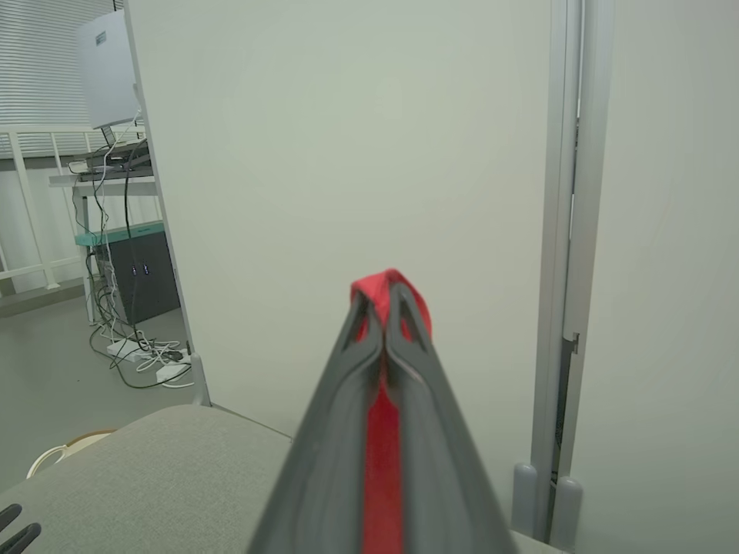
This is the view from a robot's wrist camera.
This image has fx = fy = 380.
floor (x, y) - 51,369
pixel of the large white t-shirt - Can't see any large white t-shirt.
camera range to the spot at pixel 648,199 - 438 millimetres.
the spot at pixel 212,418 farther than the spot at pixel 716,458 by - 198 millimetres.
